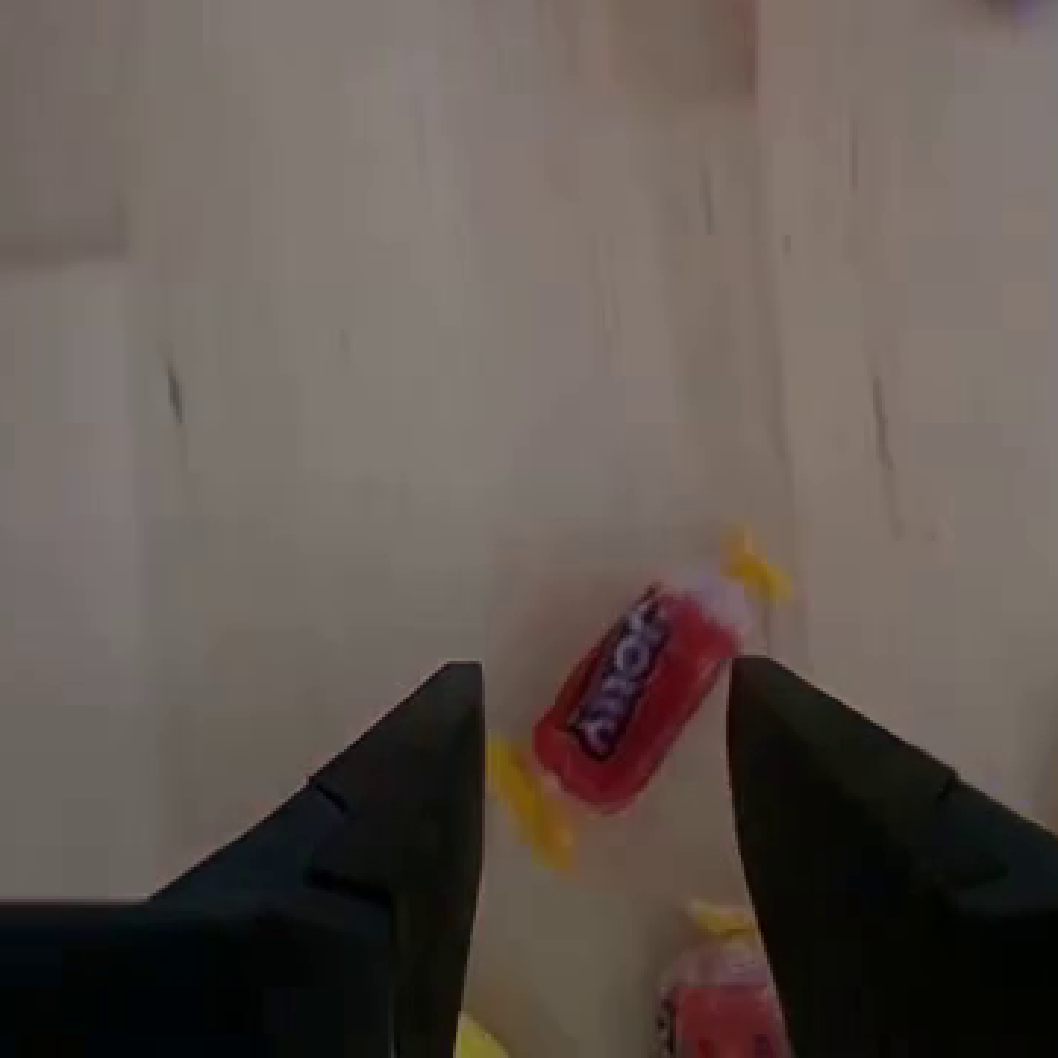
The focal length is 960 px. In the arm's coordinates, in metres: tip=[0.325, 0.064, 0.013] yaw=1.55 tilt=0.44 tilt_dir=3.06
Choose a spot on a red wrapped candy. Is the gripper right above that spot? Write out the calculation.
Red wrapped candy: at (630, 700)
Spot straight below the gripper: (568, 685)
Gap right in the picture ≈ 0.008 m
Gap up in the picture ≈ -0.002 m
Picture right, in the arm's axes = (cos(yaw), sin(yaw)) = (cos(1.55), sin(1.55)) = (0.021, 1.000)
Picture up, in the arm's axes = (-sin(yaw), cos(yaw)) = (-1.000, 0.021)
Move = gap right * picture right + gap up * picture up = 0.008 * (0.021, 1.000) + (-0.002) * (-1.000, 0.021) = (0.002, 0.008) m
New position = tip + move = (0.325, 0.064) + (0.002, 0.008) = (0.327, 0.072) m
Length of the move = sqrt(0.002^2 + 0.008^2) = 0.008 m
Lined up (within 0.02 m)? 0.008 < 0.02, so yes
